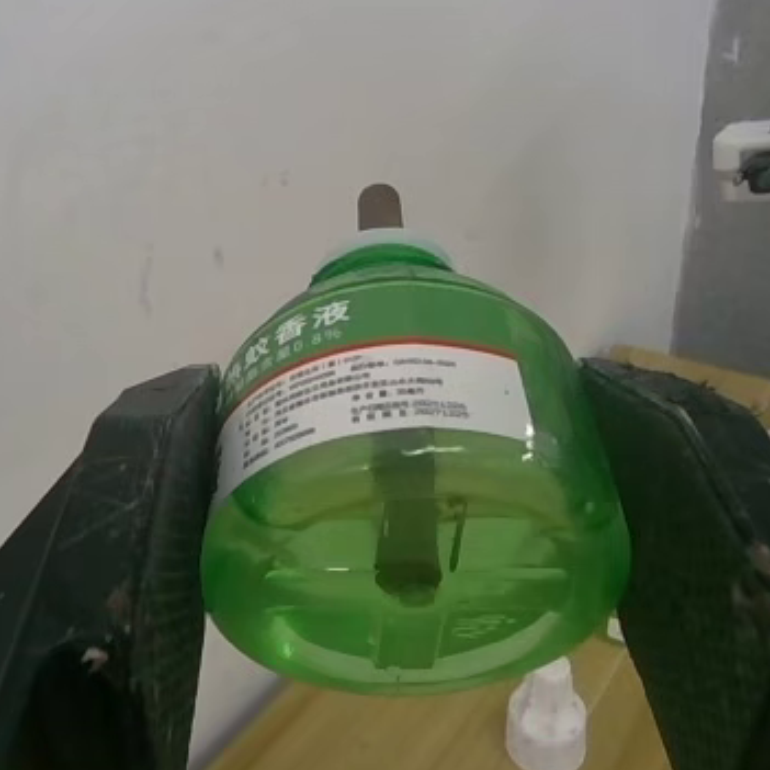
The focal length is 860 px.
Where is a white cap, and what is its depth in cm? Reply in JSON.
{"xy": [545, 733], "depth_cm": 32.2}
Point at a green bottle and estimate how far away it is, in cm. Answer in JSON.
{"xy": [420, 534], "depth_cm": 7.7}
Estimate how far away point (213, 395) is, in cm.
9.6
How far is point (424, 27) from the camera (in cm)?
36.7
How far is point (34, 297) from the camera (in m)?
0.25
